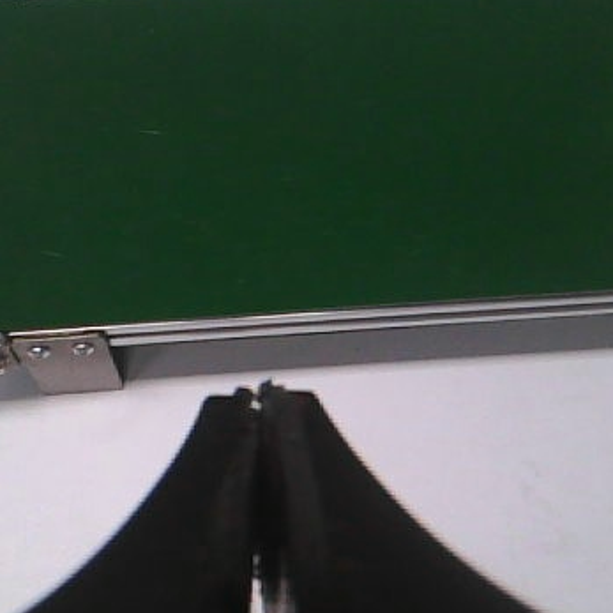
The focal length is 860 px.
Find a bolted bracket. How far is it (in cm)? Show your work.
Location: (66, 361)
Endpoints: (20, 362), (115, 362)
Span in pixels = 115 - 20 = 95 px
Real span ~ 3.5 cm
Distance = focal length * real span / span in pixels = 860 * 3.5 / 95 = 31.7 cm
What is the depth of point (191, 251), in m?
0.322
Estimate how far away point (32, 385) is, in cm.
36.9
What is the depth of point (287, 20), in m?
0.367
